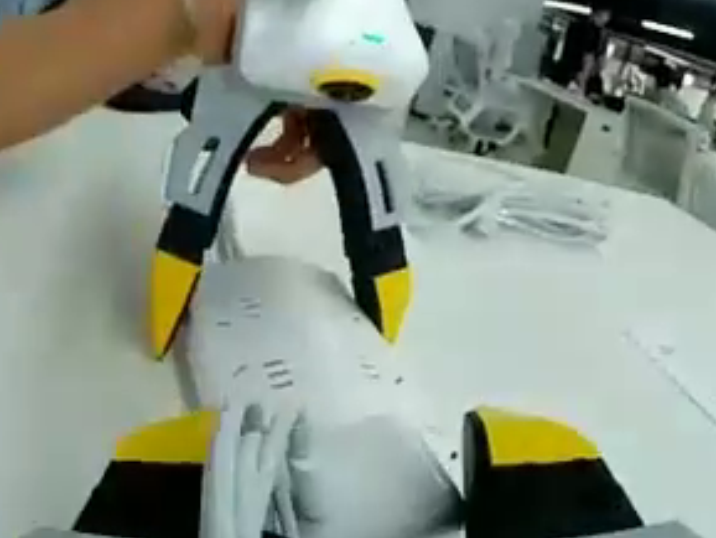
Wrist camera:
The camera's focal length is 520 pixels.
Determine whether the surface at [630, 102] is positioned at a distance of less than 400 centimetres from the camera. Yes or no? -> Yes.
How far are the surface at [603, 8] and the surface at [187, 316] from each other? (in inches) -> 220.5
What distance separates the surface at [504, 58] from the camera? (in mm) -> 3330
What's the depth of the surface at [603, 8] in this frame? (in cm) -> 445.2
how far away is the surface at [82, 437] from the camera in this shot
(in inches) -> 6.9
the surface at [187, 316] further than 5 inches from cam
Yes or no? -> Yes.
